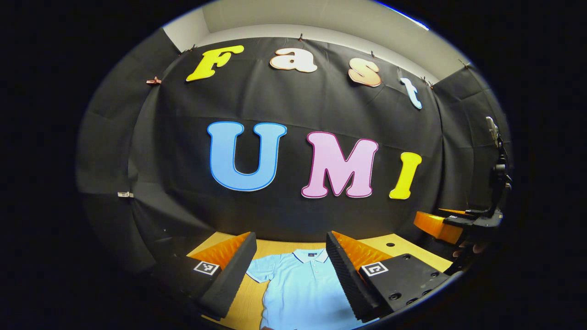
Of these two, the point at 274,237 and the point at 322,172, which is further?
the point at 274,237

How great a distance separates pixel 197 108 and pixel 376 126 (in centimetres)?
85.4

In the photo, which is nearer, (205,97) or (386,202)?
(205,97)

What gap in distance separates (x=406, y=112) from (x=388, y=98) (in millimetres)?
151

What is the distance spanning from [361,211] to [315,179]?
0.313 metres

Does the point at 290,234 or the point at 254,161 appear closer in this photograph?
the point at 254,161

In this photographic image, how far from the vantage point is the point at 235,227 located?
25.41 inches

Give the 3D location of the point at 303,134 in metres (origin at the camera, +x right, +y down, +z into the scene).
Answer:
(0.029, -0.156, 0.588)

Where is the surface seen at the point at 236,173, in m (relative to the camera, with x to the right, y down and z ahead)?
(-0.242, 0.025, 0.564)

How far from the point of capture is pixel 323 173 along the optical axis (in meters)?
0.604

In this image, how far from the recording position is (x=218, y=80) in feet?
1.716

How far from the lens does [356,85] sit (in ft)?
1.968

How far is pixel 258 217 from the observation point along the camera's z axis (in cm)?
62.6

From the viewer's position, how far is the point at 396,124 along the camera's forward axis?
2.043 feet

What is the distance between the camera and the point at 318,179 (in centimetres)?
60.3

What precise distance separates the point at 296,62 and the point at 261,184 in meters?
0.702

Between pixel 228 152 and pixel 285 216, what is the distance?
15.47 inches

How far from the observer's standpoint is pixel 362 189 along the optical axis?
0.635 meters

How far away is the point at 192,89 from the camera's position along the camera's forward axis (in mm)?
503

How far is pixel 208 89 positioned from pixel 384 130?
2.926 ft

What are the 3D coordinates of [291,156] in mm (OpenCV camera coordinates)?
(-19, -52, 588)
